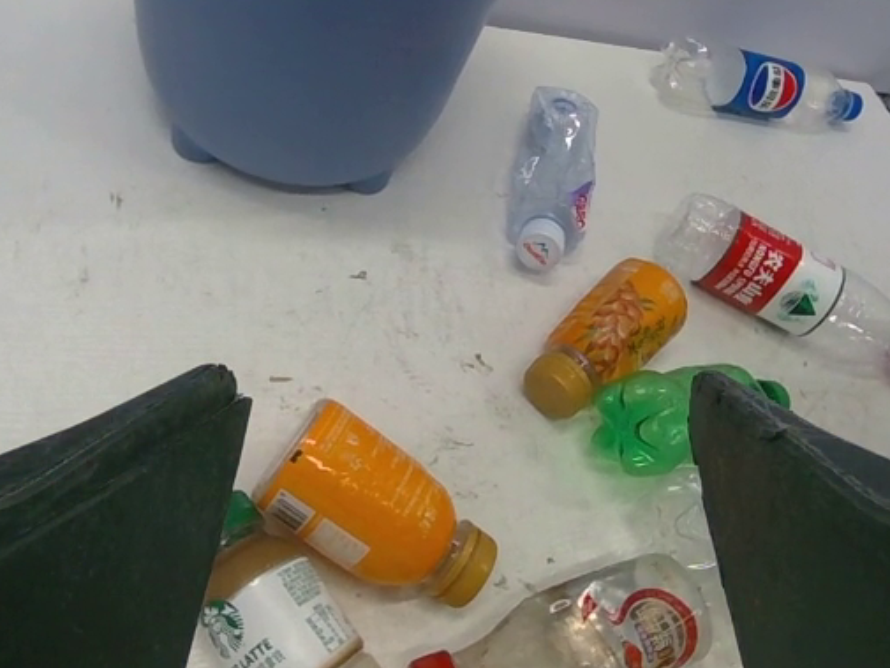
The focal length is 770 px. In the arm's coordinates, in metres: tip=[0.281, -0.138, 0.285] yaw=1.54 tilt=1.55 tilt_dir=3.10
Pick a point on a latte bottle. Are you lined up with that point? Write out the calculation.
Latte bottle: pixel (275, 624)
Spot straight below the gripper: (290, 645)
Offset right in the image ~ -0.007 m
Offset up in the image ~ 0.008 m
Image right, in the arm's axes = (cos(yaw), sin(yaw)) = (cos(1.54), sin(1.54)) = (0.031, 1.000)
Image up, in the arm's axes = (-sin(yaw), cos(yaw)) = (-1.000, 0.031)
Move = offset right * image right + offset up * image up = -0.007 * (0.031, 1.000) + 0.008 * (-1.000, 0.031) = (-0.008, -0.007) m
Goal = tip + move = (0.281, -0.138) + (-0.008, -0.007) = (0.273, -0.145) m
Length of the move = sqrt((-0.008)**2 + (-0.007)**2) = 0.011 m
Lined up (within 0.02 m)? 0.011 < 0.02, so yes
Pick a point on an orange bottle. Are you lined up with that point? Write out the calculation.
Orange bottle: pixel (363, 501)
Spot straight below the gripper: (290, 645)
Offset right in the image ~ 0.023 m
Offset up in the image ~ 0.064 m
Image right, in the arm's axes = (cos(yaw), sin(yaw)) = (cos(1.54), sin(1.54)) = (0.031, 1.000)
Image up, in the arm's axes = (-sin(yaw), cos(yaw)) = (-1.000, 0.031)
Move = offset right * image right + offset up * image up = 0.023 * (0.031, 1.000) + 0.064 * (-1.000, 0.031) = (-0.063, 0.025) m
Goal = tip + move = (0.281, -0.138) + (-0.063, 0.025) = (0.218, -0.113) m
Length of the move = sqrt((-0.063)**2 + 0.025**2) = 0.068 m
Lined up (within 0.02 m)? 0.068 >= 0.02, so no
